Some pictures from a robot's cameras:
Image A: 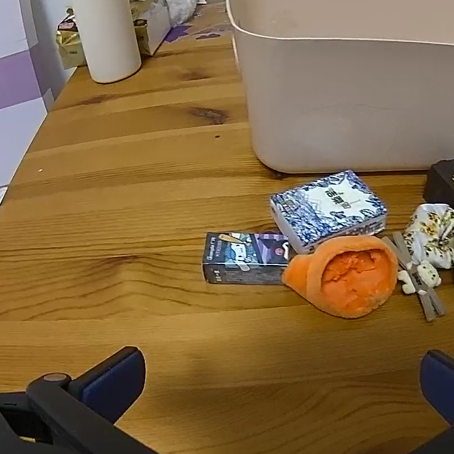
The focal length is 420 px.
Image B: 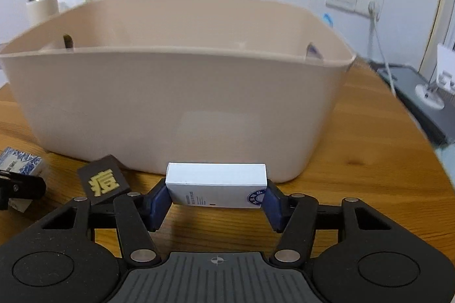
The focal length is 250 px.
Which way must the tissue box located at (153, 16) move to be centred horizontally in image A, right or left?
right
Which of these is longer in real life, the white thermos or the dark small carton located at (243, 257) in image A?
the white thermos
